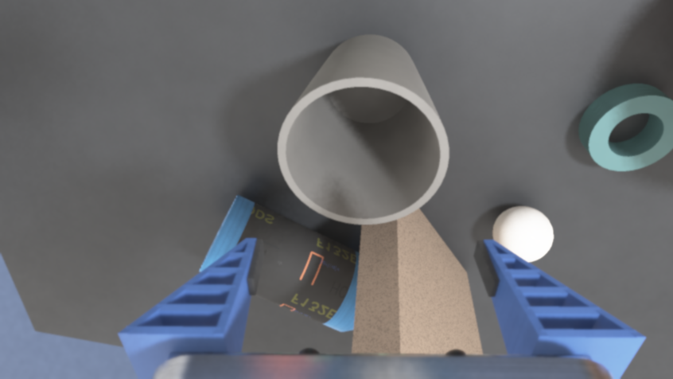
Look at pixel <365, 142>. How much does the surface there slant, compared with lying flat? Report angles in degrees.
84
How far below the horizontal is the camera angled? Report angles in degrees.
53
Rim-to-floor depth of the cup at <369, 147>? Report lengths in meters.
0.095
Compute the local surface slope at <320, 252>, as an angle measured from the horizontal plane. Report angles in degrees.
81
